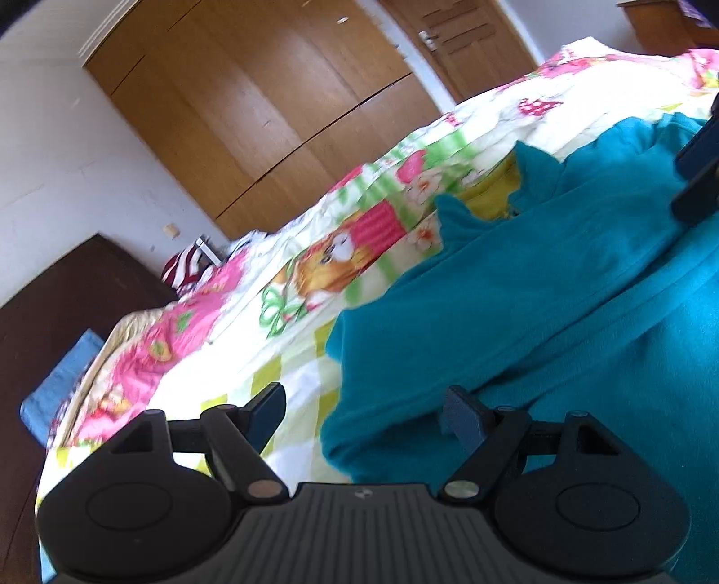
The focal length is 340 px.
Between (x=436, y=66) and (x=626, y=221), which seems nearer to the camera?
(x=626, y=221)

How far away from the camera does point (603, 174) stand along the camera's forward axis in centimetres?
24.4

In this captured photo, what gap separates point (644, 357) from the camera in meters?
0.138

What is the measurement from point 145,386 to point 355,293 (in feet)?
1.677

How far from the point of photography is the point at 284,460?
0.269m

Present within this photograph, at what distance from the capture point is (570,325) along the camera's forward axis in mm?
169

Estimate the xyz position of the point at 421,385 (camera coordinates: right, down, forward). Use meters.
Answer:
(0.037, 0.047, 0.206)

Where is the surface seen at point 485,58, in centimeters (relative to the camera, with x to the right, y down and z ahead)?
(99.1, -203.2, 198.2)

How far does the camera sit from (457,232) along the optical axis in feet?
1.014

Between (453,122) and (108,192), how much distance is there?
1.669 metres

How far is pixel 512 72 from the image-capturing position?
203.3 cm

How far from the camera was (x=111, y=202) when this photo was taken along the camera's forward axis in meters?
1.307

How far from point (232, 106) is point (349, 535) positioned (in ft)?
7.440

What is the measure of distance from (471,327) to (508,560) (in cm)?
19.1

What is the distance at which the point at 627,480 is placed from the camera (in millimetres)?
50

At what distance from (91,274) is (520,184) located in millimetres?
1353

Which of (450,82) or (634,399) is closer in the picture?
(634,399)

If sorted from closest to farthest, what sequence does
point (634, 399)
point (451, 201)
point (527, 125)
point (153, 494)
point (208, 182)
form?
point (153, 494), point (634, 399), point (451, 201), point (527, 125), point (208, 182)

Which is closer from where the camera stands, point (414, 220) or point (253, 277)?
point (414, 220)

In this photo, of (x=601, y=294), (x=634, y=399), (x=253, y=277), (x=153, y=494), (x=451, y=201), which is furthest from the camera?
(x=253, y=277)

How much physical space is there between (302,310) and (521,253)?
0.328 m

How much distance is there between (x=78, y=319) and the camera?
792 mm

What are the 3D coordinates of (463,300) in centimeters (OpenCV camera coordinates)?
(7.7, -0.8, 24.9)
